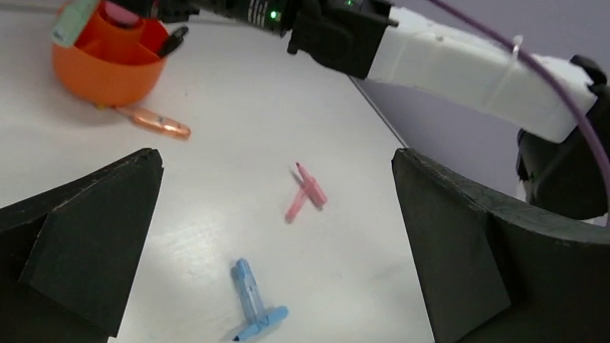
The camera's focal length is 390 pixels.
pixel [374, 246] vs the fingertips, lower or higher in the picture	Lower
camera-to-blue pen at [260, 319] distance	17.3 inches
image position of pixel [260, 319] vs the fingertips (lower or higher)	Lower
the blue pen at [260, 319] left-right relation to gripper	Left
